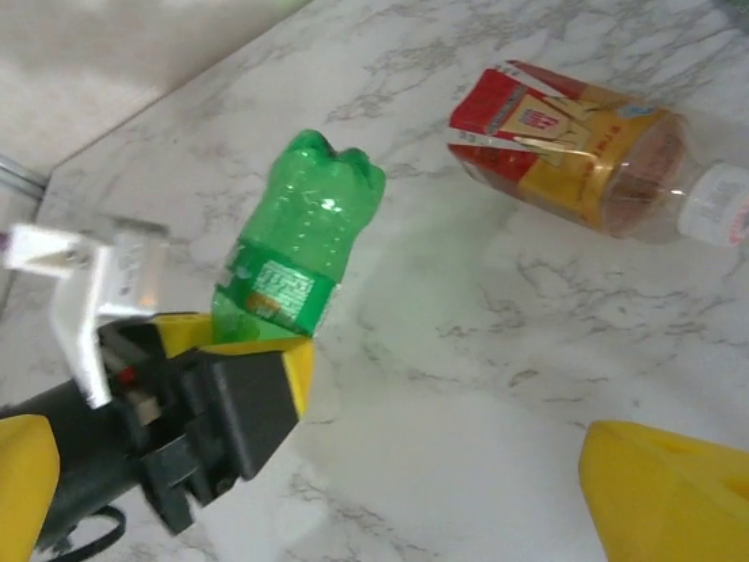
Should the red-labelled bottle at column 566, row 149 be slid right or left to be centred horizontally, assuming the camera doesn't move? Answer in JSON.

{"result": "left"}

Seen in this image, does the gripper lie left or right of the green bottle at column 295, row 244? Answer in JSON.

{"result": "right"}

In the image, is the red-labelled bottle at column 566, row 149 down or up with respect to the green bottle at column 295, row 244? Answer in JSON.

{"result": "up"}

